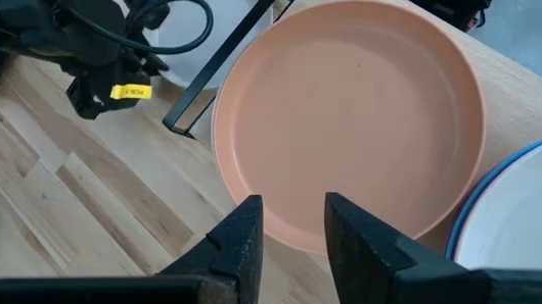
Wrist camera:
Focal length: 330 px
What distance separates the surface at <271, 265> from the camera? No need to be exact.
Looks like 405 millimeters.
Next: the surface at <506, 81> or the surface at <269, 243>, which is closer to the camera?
The surface at <506, 81> is closer to the camera.
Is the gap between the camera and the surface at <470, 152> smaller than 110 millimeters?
no
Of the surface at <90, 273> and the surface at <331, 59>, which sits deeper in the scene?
The surface at <90, 273> is the more distant one.
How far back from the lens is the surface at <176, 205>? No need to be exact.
The camera is 442 millimeters from the surface at <176, 205>.
